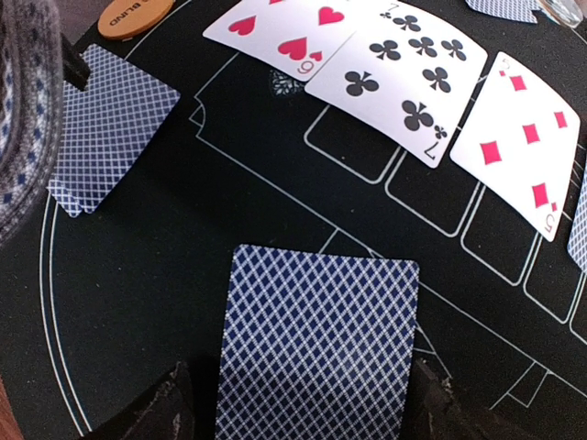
Prompt: How far into the scene is the surface at <118, 338>, counting from the camera?
Response: Approximately 9.6 cm.

Prompt: depth from camera for the surface at <378, 268>
Response: Approximately 9.9 cm.

Prompt: what's the gap in depth from the surface at <242, 335> to the surface at <359, 104>
Response: Approximately 2.3 cm.

Prompt: Work out how far the surface at <294, 63> is from the camera's viewpoint.
Response: Approximately 12.3 cm.

Prompt: Estimate how far the surface at <118, 338> lies from the surface at <294, 63> in the physical scene.
Response: Approximately 13.1 cm.

Prompt: What's the range from the camera to the surface at <430, 228>?
Response: Approximately 10.6 cm.

Prompt: For this image, determine the depth of the surface at <340, 81>.
Response: Approximately 11.9 cm.

Prompt: Report the point-to-point distance between the surface at <340, 81> and the surface at <430, 228>.
Response: Approximately 6.9 cm.

